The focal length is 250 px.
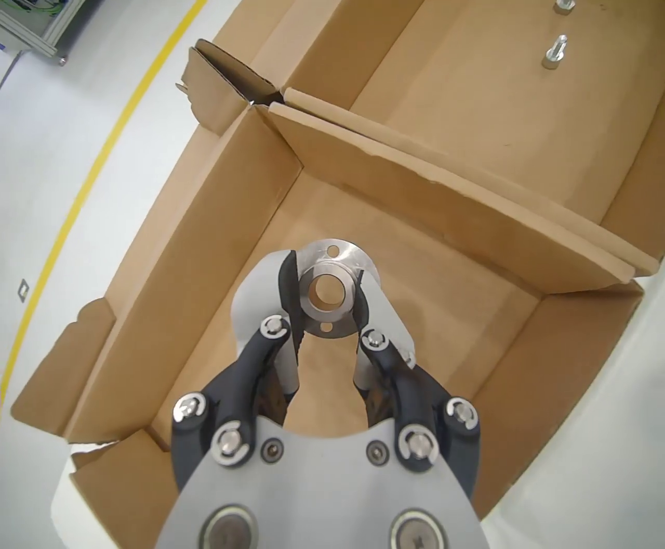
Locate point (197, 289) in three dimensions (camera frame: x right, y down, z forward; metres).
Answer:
(-0.104, 0.010, 0.202)

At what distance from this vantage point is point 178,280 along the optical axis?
0.613 ft

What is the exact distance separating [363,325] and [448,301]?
0.322 ft

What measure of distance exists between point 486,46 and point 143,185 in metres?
1.511

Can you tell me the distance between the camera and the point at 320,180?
207 millimetres

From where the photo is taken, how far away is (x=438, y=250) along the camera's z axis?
17.5 centimetres

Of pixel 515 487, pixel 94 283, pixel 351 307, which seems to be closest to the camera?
pixel 351 307

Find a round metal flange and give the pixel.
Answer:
(328, 292)

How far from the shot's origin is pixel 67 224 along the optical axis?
1.369m

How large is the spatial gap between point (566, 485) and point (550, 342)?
10.6cm

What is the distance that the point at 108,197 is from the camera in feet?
4.236

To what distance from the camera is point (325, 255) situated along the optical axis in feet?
0.433

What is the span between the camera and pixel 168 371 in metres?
0.221

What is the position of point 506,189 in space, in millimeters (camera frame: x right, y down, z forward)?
(84, -40, 110)

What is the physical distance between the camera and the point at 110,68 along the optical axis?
55.42 inches

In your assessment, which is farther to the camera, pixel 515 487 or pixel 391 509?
pixel 515 487

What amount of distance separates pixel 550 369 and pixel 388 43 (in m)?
0.261

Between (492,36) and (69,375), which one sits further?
(69,375)
